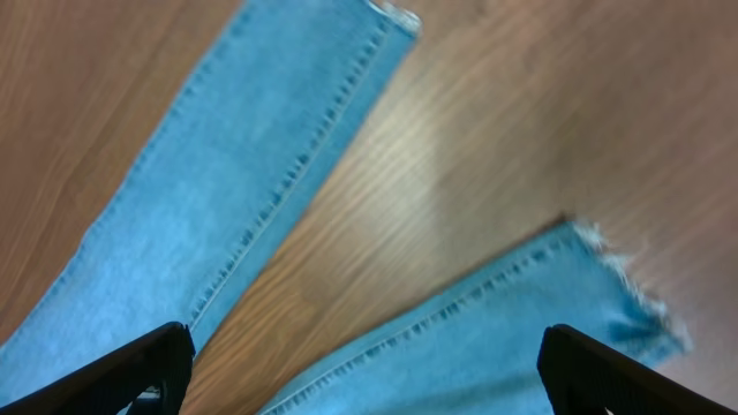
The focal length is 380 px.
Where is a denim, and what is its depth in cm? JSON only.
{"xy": [255, 133], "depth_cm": 33.6}
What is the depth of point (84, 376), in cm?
6.4
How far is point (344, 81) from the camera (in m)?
0.307
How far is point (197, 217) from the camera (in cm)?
37.0
